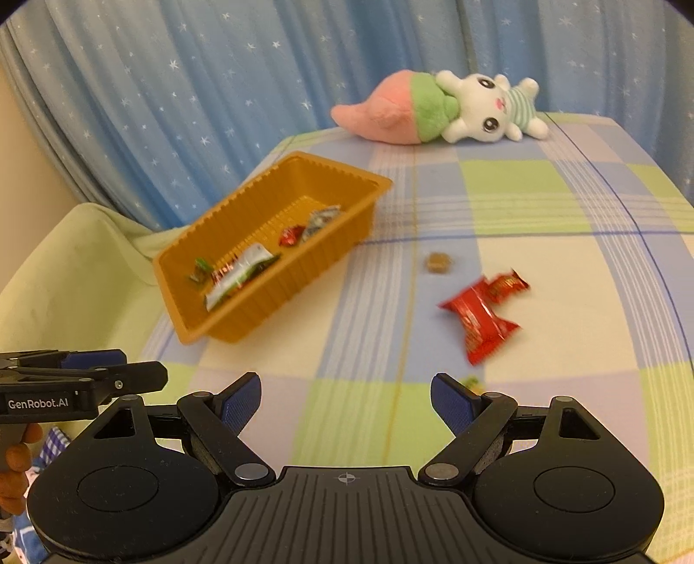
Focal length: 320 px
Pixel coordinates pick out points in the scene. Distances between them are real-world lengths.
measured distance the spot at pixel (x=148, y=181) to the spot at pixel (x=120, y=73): 0.442m
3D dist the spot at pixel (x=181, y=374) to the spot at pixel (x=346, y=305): 0.205m
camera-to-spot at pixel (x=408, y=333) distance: 0.286m
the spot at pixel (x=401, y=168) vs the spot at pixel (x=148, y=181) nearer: the spot at pixel (x=401, y=168)
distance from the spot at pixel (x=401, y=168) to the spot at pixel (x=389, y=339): 0.303m
